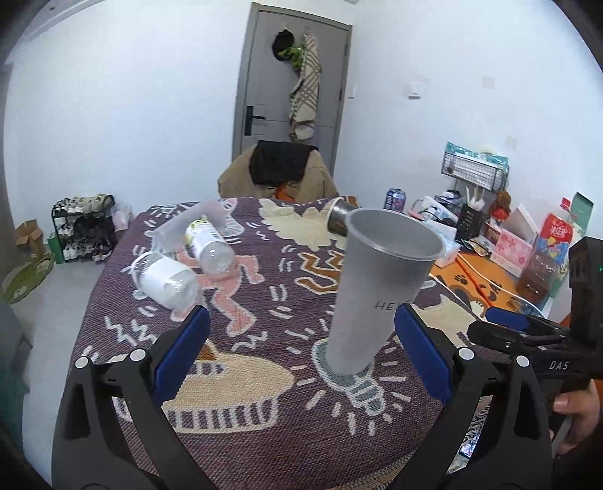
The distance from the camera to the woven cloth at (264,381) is 0.7 ft.
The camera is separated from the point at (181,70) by 3.9 ft.
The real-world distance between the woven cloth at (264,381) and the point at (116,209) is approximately 6.4 ft.
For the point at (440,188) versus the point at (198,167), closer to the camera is the point at (440,188).
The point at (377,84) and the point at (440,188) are 3.0 ft apart.
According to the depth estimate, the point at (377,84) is 4.3 ft from the camera.
